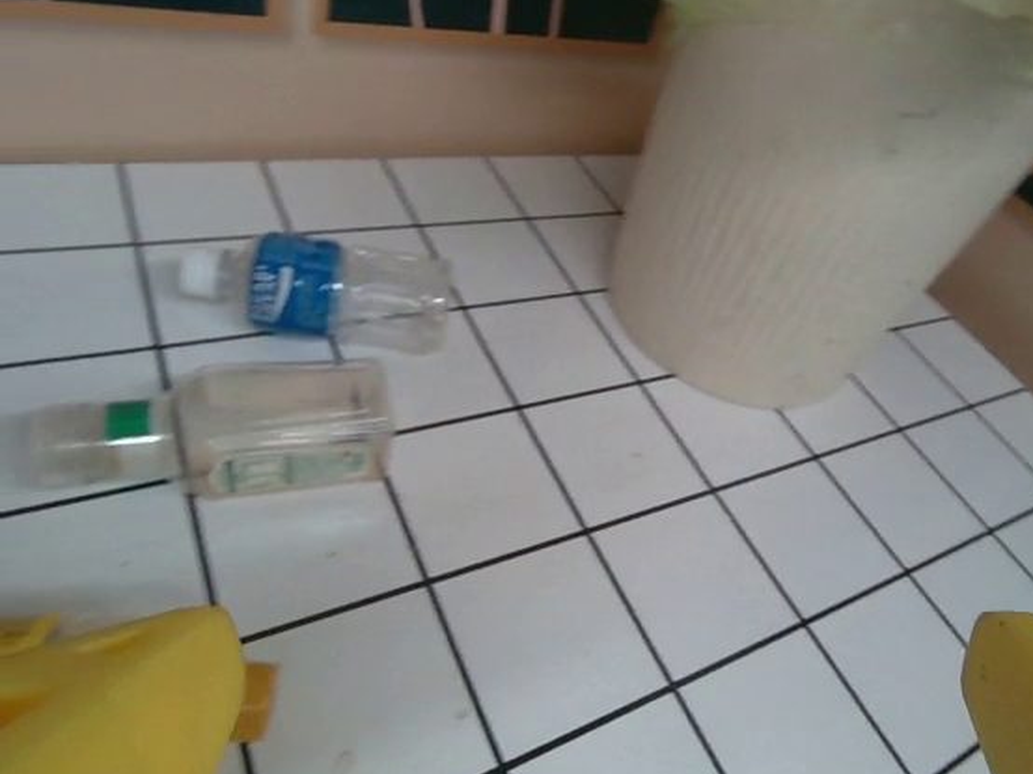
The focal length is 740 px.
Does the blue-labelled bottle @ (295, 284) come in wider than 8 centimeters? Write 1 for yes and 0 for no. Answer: 0
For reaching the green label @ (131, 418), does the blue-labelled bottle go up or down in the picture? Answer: down
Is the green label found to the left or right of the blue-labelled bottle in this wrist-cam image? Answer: left
